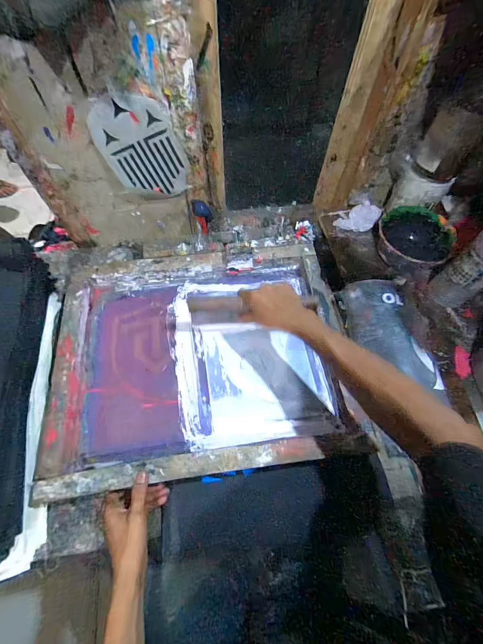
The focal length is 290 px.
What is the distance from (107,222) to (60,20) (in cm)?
46.3

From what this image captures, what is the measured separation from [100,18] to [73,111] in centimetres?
16.0

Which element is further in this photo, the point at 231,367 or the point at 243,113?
the point at 243,113

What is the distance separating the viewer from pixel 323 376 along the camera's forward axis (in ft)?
1.929

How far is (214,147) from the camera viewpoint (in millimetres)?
716

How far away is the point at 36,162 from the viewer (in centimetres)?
61.1

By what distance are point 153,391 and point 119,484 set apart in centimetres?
16.9

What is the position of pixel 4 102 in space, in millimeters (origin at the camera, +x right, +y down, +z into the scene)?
(-424, -391, 511)

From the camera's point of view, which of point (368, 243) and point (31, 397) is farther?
point (368, 243)

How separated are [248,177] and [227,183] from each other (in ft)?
0.221

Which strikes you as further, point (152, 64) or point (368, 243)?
point (368, 243)

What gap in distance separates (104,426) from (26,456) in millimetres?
123

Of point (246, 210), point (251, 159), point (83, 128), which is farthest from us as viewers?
point (246, 210)

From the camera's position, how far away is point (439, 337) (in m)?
0.635

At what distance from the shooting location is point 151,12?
0.447m

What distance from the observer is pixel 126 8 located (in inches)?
17.23

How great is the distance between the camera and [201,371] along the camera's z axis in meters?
0.597

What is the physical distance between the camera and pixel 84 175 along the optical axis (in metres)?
0.648

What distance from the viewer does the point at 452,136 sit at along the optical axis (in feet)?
1.951

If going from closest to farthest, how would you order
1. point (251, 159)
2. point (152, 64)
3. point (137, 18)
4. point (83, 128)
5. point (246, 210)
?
point (137, 18), point (152, 64), point (83, 128), point (251, 159), point (246, 210)

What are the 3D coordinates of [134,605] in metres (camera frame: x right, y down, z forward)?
(-0.143, 0.378, 0.383)

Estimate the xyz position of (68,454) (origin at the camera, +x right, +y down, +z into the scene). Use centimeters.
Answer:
(-30.3, 23.1, 50.0)

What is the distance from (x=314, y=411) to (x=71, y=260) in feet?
2.261
